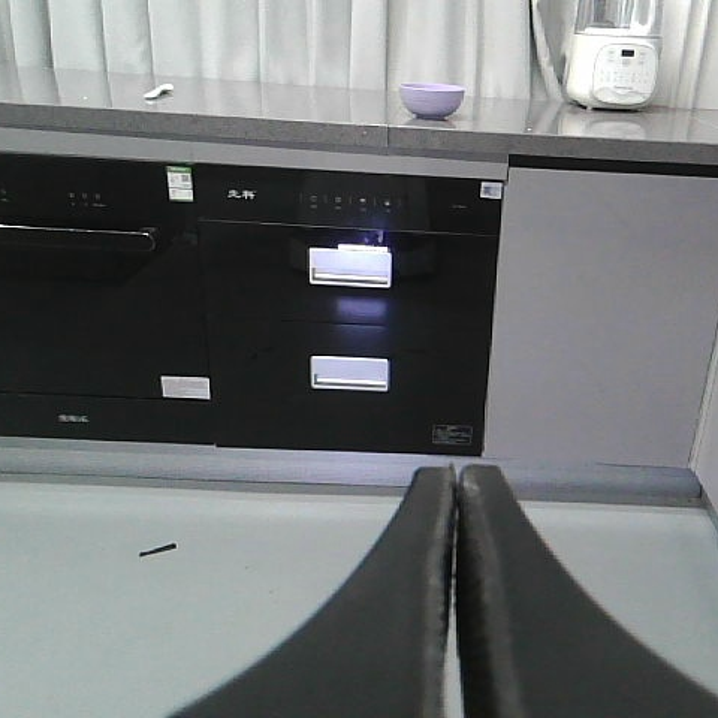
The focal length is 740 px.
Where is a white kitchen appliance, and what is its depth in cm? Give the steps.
Position in the image: (612, 71)
Edge pixels: (567, 54), (658, 54)
Span in the image = 658 - 567 = 91 px
True span: about 21.5 cm
Depth = focal length * true span / span in the image = 740 * 21.5 / 91 = 174.8 cm
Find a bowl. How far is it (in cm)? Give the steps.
Position in the image: (433, 100)
Edge pixels: (401, 100), (461, 100)
Span in the image = 461 - 401 = 60 px
True span: about 11.6 cm
Depth = focal length * true span / span in the image = 740 * 11.6 / 60 = 143.1 cm
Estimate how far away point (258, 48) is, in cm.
189.0
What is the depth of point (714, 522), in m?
1.60
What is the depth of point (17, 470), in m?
1.66
